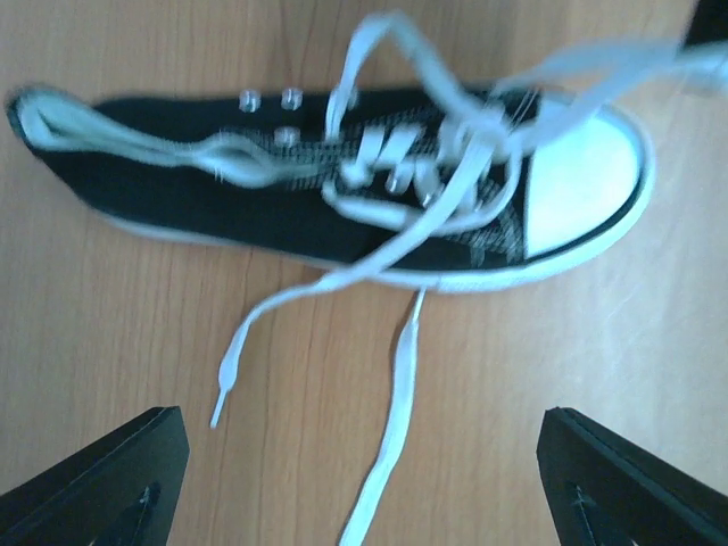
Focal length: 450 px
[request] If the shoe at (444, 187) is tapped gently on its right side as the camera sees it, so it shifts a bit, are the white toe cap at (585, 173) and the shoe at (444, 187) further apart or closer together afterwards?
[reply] further apart
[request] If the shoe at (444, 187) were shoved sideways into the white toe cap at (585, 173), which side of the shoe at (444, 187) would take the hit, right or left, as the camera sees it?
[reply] right
